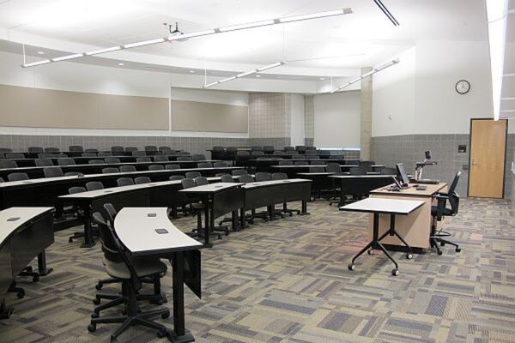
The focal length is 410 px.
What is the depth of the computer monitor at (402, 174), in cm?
631.2
